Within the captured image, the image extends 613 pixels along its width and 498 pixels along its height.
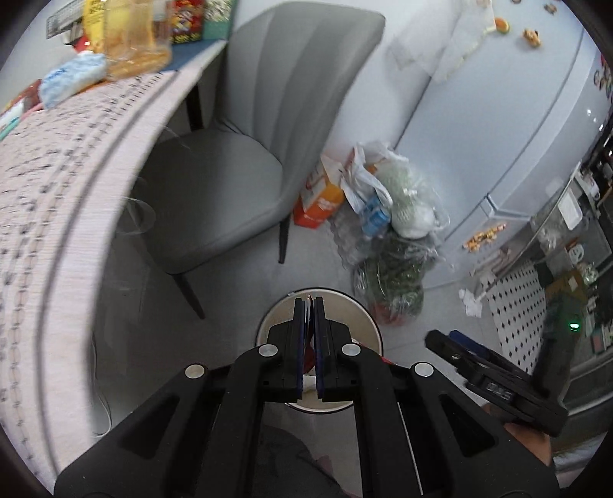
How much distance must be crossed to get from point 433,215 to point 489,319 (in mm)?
960

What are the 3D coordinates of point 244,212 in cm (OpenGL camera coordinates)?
(-13.4, 7.2, -49.8)

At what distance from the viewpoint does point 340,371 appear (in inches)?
2.79

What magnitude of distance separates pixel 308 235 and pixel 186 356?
719 mm

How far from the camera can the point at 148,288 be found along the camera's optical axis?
0.765m

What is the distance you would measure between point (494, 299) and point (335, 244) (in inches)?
44.57

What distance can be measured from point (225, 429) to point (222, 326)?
0.816 m

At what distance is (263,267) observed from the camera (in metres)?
0.925

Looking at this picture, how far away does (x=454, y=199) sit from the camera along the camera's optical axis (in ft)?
2.212

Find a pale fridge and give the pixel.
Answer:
(509, 126)

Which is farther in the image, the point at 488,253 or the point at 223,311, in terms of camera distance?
the point at 488,253

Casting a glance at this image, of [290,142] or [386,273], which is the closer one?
[290,142]

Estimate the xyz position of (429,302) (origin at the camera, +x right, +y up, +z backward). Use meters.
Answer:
(0.605, -0.278, -1.018)

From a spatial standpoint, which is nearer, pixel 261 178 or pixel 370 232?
pixel 261 178

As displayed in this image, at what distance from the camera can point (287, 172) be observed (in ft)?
1.732

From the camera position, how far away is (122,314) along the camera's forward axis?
0.679m

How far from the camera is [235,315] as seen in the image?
80.0cm

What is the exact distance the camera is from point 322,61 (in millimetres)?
371
